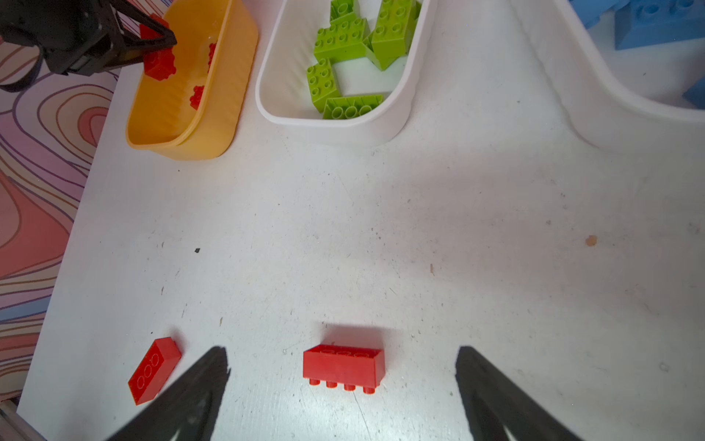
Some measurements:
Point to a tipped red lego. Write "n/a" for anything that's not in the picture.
<343, 368>
